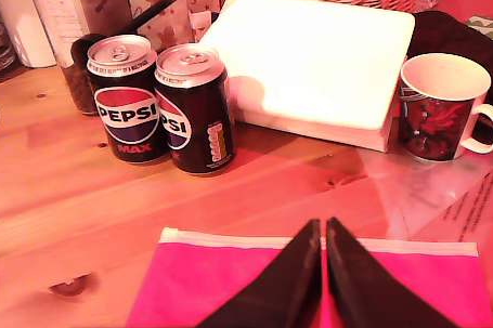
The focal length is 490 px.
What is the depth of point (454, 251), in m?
0.381
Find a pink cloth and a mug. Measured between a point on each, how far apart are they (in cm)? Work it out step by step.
Pink cloth: at (192, 278), depth ≈ 36.5 cm
Mug: at (444, 88), depth ≈ 47.1 cm
Difference across the image ≈ 26.4 cm
Depth difference = 47.1 − 36.5 = 10.6 cm
Total distance = √(difference across the image² + depth difference²) = √(26.4² + 10.6²) = 28.4 cm
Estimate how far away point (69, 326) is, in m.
0.339
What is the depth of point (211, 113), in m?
0.420
